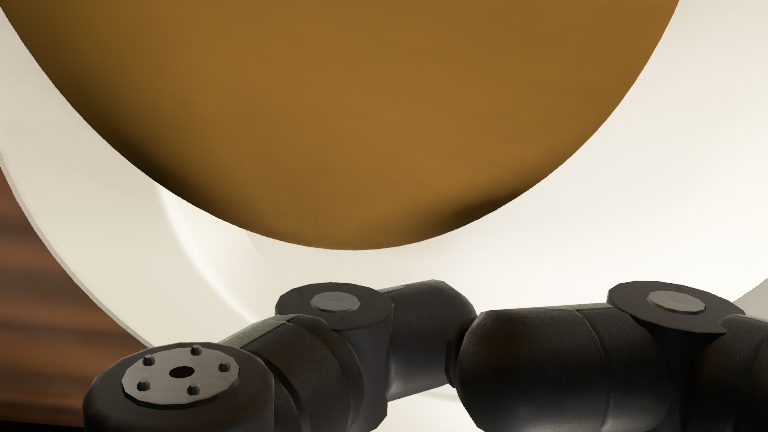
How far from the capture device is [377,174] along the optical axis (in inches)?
3.35

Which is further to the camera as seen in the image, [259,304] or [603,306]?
[259,304]

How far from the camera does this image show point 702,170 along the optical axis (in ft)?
0.520

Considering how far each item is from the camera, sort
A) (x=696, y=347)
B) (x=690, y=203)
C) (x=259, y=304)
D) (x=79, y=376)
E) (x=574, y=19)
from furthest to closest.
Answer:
1. (x=79, y=376)
2. (x=259, y=304)
3. (x=690, y=203)
4. (x=696, y=347)
5. (x=574, y=19)

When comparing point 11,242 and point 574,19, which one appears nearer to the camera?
point 574,19

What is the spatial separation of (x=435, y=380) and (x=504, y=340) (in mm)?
47

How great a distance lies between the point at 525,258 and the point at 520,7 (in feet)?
0.409

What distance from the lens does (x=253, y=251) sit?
193 millimetres

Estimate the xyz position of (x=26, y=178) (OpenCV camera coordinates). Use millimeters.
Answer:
(-90, -9, 162)

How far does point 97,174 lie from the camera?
161mm

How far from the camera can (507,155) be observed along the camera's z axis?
0.085 meters

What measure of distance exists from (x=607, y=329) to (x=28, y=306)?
0.217 meters

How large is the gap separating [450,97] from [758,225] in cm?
13.3

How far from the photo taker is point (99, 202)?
0.553 feet

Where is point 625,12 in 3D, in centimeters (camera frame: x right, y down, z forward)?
(2.9, -2.4, 7.7)

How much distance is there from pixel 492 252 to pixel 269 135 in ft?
0.385

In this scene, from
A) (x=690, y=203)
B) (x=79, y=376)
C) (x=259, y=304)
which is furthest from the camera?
(x=79, y=376)

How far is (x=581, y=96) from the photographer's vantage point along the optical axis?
82 millimetres

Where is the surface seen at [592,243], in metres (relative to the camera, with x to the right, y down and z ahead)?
(0.059, 0.008, 0.180)

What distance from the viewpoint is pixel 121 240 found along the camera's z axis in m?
0.179

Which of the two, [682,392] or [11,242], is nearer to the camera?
[682,392]

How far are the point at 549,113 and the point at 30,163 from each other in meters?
0.133

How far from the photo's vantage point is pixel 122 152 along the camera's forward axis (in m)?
0.099
